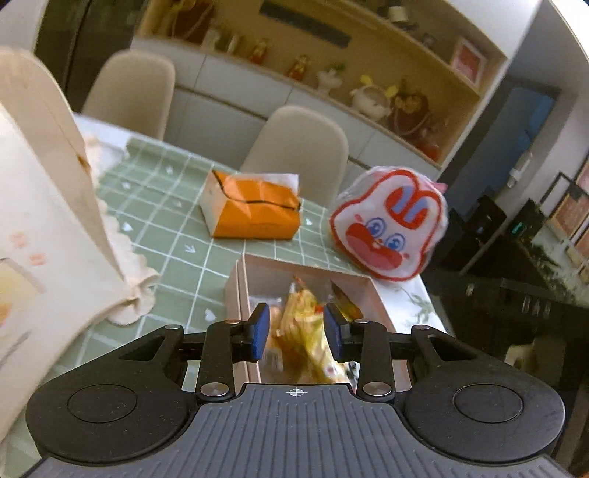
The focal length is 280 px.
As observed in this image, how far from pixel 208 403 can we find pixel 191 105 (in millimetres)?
1298

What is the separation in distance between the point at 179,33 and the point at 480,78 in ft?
5.21

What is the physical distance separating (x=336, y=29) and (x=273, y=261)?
1.38m

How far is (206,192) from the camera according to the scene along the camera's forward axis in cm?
42.0

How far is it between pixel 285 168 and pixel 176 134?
21.93 inches

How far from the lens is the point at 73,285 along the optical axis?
0.601 feet

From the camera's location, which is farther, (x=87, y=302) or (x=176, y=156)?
(x=176, y=156)

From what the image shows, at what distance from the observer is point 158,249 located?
13.18 inches

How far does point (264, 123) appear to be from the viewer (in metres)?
1.15

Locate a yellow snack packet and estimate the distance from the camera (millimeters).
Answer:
(302, 324), 268 millimeters

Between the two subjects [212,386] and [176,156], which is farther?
[176,156]

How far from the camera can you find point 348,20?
1.05 m

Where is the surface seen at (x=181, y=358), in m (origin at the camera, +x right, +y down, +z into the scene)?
(-0.038, 0.039, 0.082)

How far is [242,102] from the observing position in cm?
109.8

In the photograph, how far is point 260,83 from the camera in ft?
3.45

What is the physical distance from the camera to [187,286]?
316 mm

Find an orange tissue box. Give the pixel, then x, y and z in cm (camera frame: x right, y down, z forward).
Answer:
[254,213], at (-6.0, -4.5, 40.6)

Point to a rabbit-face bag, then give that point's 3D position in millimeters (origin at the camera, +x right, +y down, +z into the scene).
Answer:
(388,224), at (166, -35, 473)

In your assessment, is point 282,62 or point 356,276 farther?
point 282,62

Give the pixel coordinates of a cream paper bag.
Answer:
(44, 220)

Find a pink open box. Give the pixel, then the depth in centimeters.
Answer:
(305, 268), 34.0 centimeters

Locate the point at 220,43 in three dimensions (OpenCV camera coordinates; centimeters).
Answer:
(-36.2, -97.4, 104.8)
